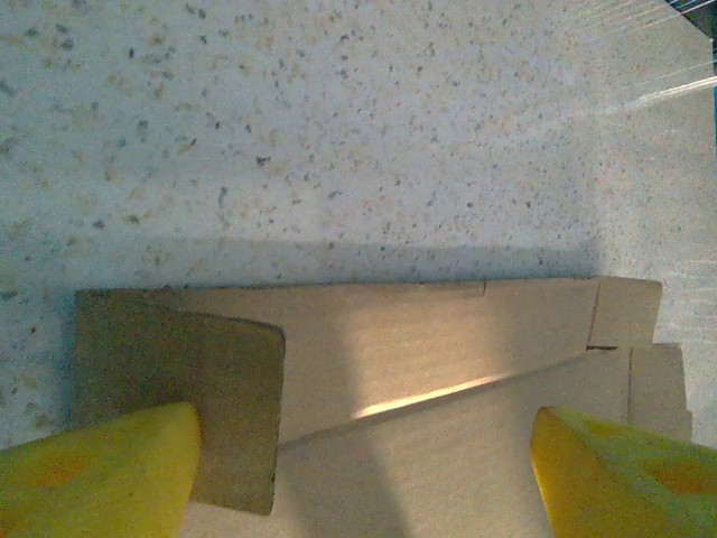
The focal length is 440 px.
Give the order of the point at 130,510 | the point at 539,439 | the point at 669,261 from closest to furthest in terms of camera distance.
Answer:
the point at 130,510, the point at 539,439, the point at 669,261

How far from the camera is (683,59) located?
17.09 inches

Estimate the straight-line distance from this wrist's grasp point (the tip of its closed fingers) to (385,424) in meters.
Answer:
0.083

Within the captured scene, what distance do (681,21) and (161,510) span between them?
57.7 centimetres

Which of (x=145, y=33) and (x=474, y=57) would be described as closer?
(x=145, y=33)

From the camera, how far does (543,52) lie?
25.9cm

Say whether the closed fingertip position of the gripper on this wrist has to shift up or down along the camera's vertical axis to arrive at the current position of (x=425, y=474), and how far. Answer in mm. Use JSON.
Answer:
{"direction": "down", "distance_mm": 53}

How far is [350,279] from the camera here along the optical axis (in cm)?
16.4

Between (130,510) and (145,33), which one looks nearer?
(130,510)

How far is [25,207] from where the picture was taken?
10.3 centimetres

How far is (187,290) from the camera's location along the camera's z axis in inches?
4.77

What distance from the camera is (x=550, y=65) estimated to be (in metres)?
0.263

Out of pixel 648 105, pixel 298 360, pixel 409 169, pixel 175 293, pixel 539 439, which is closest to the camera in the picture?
pixel 539 439

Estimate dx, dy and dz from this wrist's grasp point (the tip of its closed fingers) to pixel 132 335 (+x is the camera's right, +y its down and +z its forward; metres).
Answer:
(-0.052, -0.019, 0.004)

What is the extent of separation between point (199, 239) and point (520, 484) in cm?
20.8

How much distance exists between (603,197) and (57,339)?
32.8cm

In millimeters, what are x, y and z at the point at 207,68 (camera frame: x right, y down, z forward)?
(-46, -60, 131)

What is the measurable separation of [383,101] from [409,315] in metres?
0.087

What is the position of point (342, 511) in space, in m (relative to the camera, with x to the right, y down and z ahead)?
(-0.006, 0.088, 0.158)

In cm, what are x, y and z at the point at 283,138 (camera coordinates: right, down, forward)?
(-2.5, -4.4, 14.7)

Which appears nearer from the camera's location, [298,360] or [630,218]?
[298,360]

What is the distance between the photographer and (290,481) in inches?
5.67

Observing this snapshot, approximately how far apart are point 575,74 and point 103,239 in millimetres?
296

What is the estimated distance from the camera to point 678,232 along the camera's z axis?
42.0 centimetres

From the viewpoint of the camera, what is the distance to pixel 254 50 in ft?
0.462

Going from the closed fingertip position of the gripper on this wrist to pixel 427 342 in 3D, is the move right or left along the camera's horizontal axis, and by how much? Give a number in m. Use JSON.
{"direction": "right", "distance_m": 0.028}

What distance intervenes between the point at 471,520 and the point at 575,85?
0.878 ft
